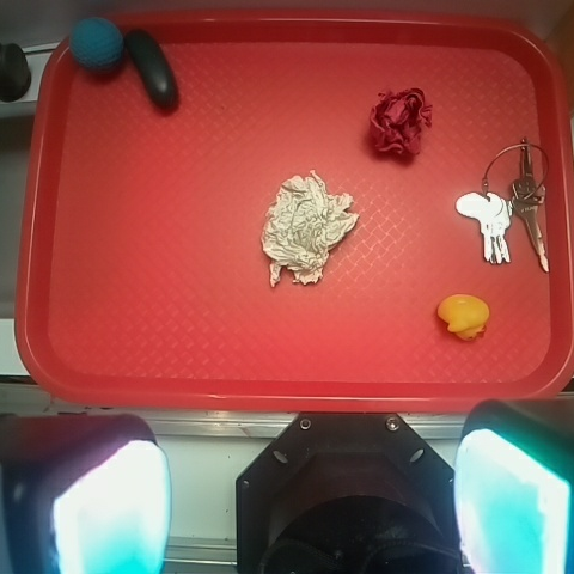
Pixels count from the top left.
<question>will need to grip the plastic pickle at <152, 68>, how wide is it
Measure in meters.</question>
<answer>0.024</answer>
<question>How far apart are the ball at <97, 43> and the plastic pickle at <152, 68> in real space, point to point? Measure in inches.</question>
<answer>1.8</answer>
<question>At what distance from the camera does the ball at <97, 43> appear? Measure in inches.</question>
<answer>11.3</answer>
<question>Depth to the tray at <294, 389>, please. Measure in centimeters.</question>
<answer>28.3</answer>
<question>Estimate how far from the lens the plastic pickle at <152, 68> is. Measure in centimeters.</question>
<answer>29.3</answer>
